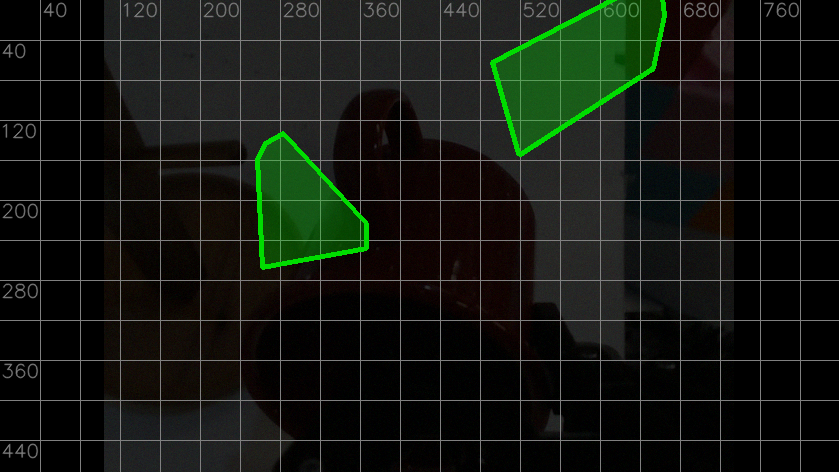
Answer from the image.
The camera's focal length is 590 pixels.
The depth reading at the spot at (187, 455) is 32 centimeters.
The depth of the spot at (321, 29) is 49 centimeters.
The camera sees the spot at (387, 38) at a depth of 49 centimeters.
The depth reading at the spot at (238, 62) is 46 centimeters.
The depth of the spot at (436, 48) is 49 centimeters.
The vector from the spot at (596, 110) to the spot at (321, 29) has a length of 23 centimeters.
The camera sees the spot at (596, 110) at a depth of 47 centimeters.
